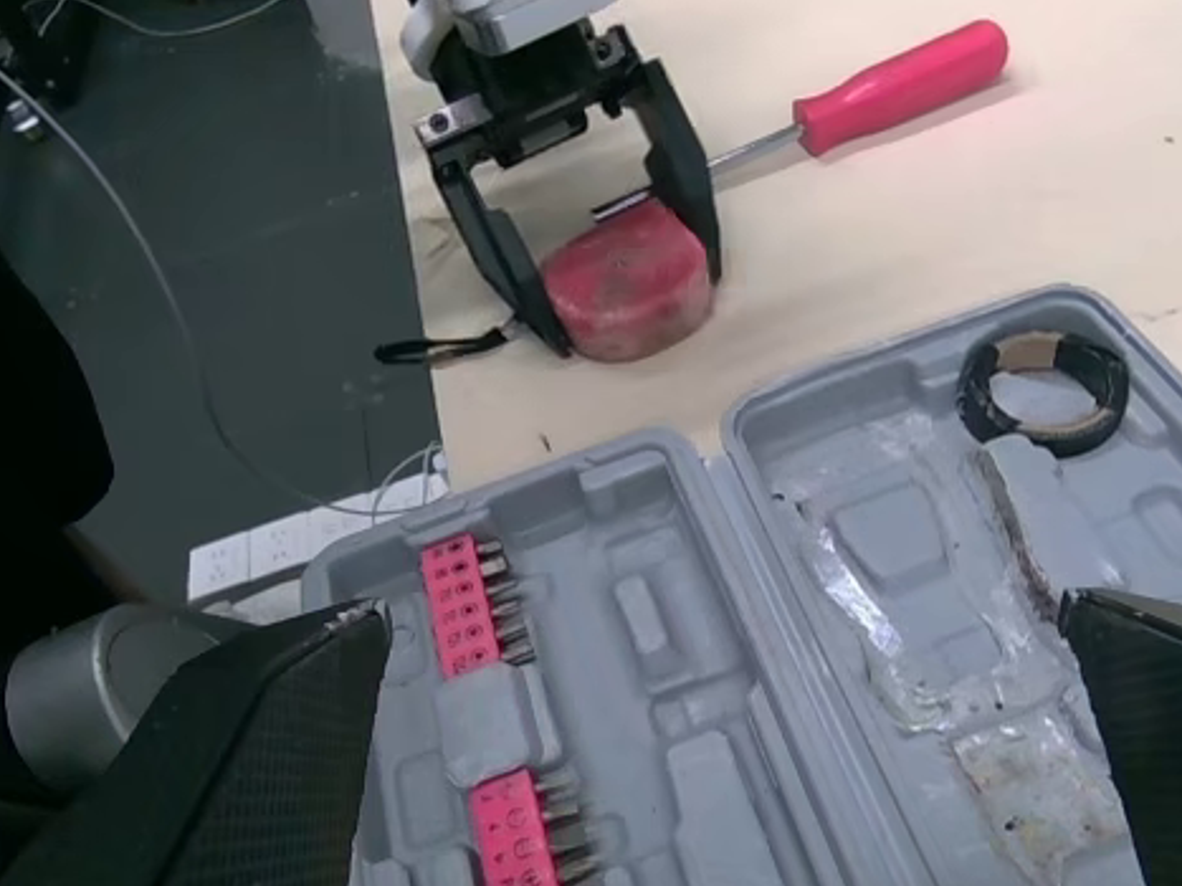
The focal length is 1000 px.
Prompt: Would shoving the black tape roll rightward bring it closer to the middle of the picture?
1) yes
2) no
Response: 2

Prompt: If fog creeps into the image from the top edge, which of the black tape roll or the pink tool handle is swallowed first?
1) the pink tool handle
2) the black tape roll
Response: 1

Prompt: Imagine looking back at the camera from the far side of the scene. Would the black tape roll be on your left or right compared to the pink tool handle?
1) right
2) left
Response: 2

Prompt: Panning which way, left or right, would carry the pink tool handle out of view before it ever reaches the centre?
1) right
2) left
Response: 2

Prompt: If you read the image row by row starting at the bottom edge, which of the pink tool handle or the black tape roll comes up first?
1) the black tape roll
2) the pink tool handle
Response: 1

